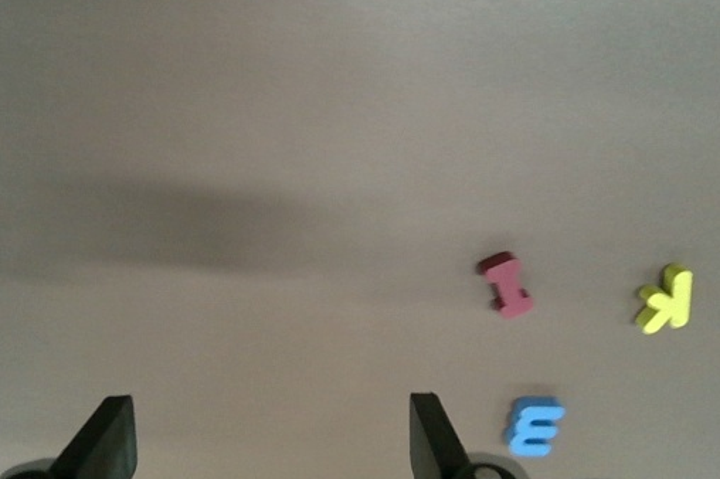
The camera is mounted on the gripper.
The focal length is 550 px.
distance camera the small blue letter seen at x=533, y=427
29.6 centimetres

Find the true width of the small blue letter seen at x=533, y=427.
2.6 centimetres

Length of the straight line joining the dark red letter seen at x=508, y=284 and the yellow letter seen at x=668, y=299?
8.3 centimetres

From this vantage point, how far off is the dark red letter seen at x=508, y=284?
25.5 centimetres

